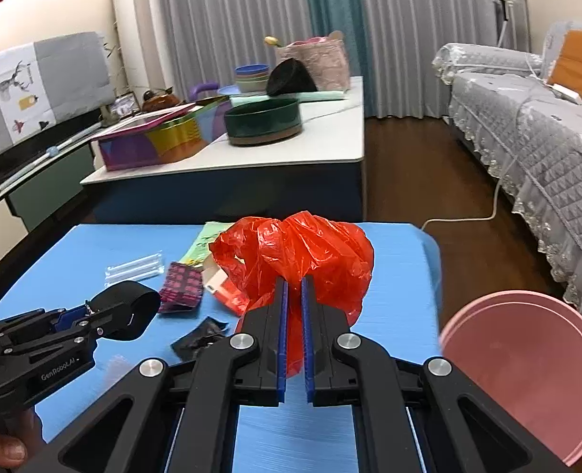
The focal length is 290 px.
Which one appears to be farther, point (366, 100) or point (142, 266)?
point (366, 100)

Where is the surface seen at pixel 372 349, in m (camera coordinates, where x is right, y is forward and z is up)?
(0.022, 0.074, -0.031)

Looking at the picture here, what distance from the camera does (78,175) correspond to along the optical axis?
4.065 ft

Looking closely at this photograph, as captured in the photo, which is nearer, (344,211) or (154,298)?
(154,298)

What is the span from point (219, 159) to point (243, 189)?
68 mm

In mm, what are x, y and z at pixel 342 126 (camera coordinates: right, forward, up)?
(95, 505, 201)

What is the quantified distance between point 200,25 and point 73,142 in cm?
137.3

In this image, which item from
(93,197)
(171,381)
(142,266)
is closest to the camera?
(171,381)

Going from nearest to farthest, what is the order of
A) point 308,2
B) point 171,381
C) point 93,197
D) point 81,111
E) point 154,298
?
point 171,381 < point 154,298 < point 93,197 < point 81,111 < point 308,2

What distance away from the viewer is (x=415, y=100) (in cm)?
185.5

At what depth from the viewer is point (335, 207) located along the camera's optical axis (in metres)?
0.41

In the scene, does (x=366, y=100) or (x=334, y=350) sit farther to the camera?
(x=366, y=100)

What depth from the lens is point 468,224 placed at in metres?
0.85

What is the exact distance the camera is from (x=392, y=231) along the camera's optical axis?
0.39 meters

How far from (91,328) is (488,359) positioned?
468mm

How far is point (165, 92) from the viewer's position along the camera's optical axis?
1.807ft

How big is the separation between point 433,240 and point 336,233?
1.226ft

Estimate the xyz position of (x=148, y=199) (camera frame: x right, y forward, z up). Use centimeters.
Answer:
(-26.1, 48.8, 6.4)

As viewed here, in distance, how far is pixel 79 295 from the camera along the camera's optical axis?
0.36 meters

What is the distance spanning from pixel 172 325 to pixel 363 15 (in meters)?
2.15

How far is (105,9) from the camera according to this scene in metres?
1.33

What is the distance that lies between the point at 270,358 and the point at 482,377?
0.44 metres

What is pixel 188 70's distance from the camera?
6.688ft
